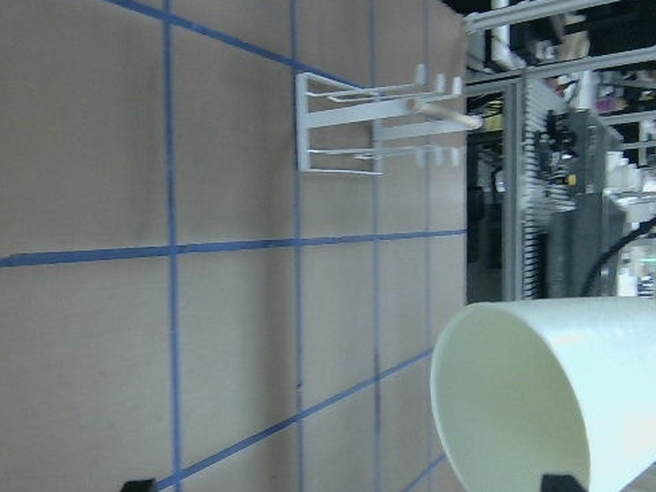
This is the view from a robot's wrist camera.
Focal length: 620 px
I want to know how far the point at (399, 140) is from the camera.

1143 mm or so.

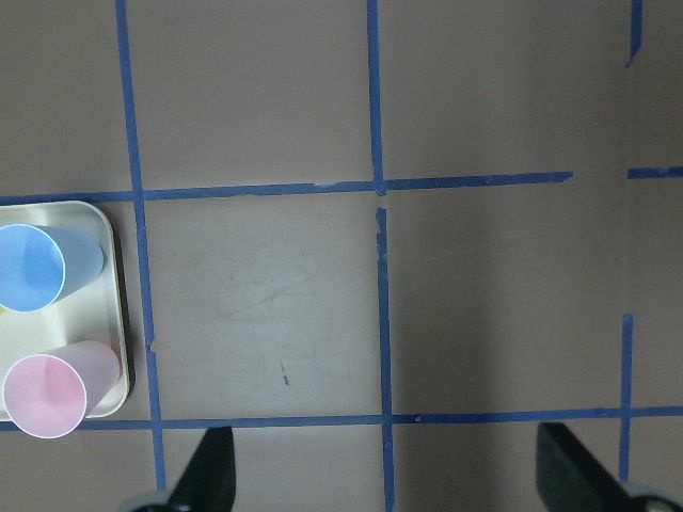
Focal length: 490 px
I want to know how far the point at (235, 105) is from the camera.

476 mm or so.

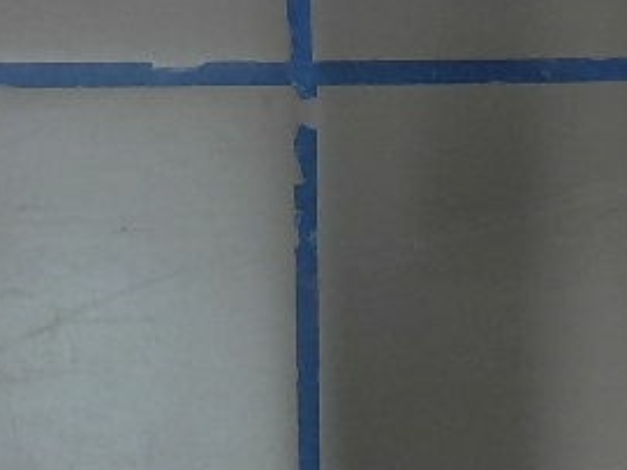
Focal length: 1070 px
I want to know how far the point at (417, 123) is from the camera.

462 mm or so.

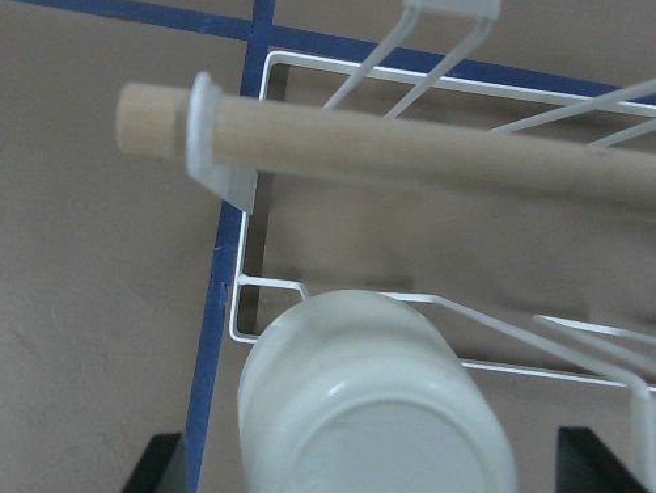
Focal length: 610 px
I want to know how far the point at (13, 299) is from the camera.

278 mm or so.

